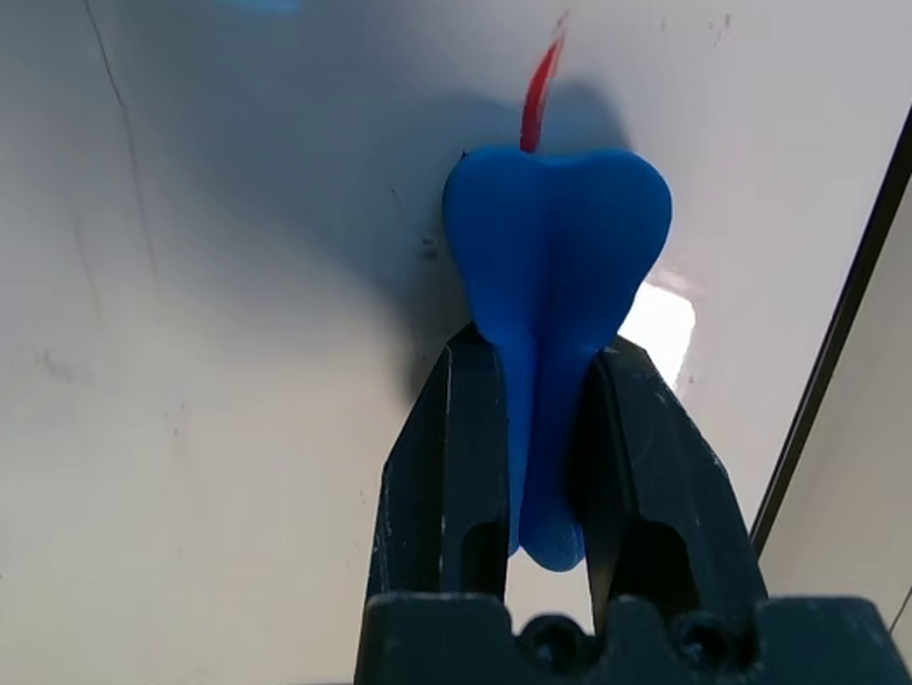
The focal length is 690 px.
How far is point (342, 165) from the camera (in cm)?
11.0
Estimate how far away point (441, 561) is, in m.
0.072
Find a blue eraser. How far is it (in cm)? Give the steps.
Position in the image: (555, 238)
Edge pixels: (557, 156), (557, 569)
Apparent size = 569 - 156 = 413 px
Actual size ≈ 6.8 cm
Depth = focal length · actual size / apparent size = 690 · 6.8 / 413 = 11.4 cm
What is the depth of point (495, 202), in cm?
10.4
